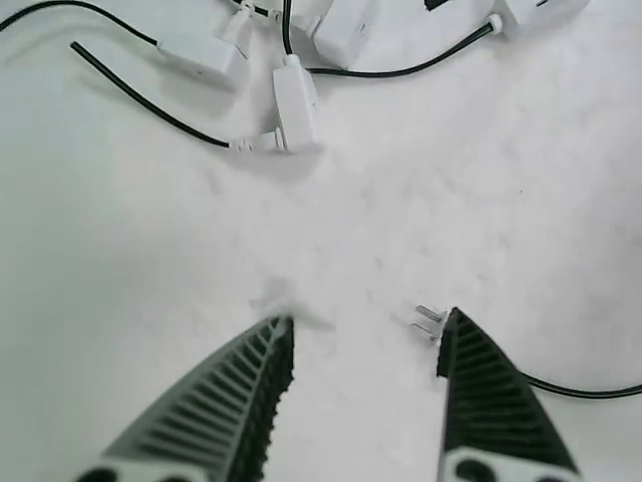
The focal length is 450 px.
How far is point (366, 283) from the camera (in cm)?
27.1
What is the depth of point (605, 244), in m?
0.256
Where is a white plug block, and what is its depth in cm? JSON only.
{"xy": [339, 37], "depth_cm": 24.3}
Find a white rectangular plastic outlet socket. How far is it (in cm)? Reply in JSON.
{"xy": [211, 59], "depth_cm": 25.0}
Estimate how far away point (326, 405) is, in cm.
27.7
